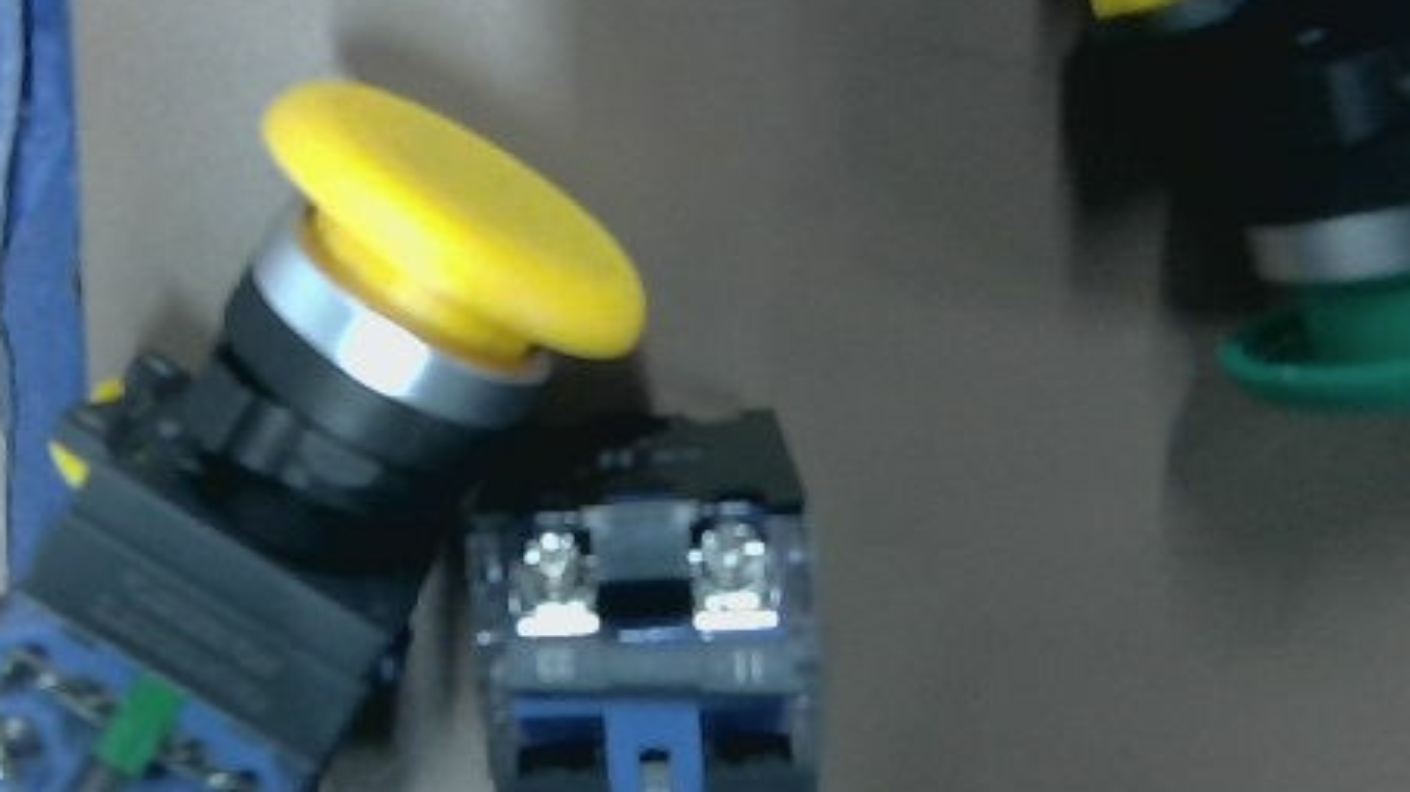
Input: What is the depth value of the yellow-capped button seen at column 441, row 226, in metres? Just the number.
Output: 0.121
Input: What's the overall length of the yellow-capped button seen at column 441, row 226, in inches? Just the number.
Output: 1.5
